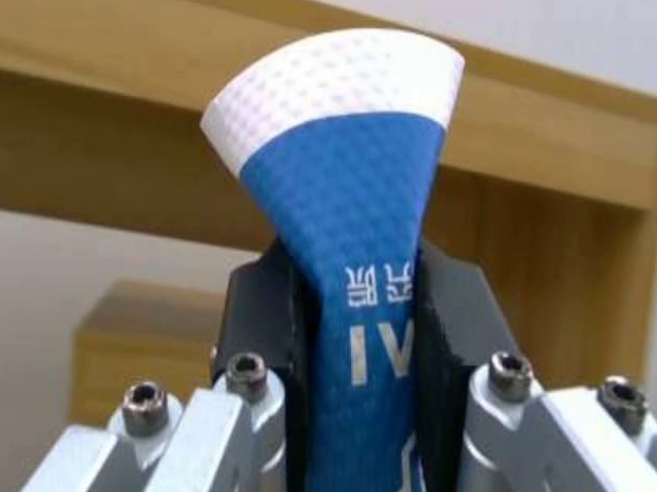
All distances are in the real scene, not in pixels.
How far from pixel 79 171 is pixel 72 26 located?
0.355m

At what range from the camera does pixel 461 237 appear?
0.965 metres

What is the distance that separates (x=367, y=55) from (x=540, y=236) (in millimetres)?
757

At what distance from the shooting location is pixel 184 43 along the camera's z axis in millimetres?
481

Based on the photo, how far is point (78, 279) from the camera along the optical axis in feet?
3.557

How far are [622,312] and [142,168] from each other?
0.685 meters

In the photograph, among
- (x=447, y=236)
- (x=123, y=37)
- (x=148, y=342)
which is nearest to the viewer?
(x=123, y=37)

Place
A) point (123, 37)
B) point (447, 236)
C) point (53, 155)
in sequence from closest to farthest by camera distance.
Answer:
point (123, 37), point (53, 155), point (447, 236)

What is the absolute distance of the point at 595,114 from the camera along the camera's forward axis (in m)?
0.603

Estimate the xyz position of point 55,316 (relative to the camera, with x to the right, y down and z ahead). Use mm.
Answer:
(-594, 115, 1078)

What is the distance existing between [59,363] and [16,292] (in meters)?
0.146

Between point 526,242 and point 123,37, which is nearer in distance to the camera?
point 123,37

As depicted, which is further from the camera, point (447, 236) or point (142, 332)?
point (447, 236)

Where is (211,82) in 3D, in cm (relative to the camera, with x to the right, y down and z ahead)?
(-11.3, -11.8, 48.9)

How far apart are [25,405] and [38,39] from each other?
2.811 feet

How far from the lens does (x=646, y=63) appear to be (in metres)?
1.498

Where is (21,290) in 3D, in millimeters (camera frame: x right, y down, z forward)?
(-655, 71, 1054)

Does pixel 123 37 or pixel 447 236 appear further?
pixel 447 236

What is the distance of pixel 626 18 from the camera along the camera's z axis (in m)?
1.472

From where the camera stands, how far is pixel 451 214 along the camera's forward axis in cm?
97.1

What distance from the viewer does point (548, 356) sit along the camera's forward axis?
757 mm

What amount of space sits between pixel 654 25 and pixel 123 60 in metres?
1.552

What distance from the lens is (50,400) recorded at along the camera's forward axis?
1090mm
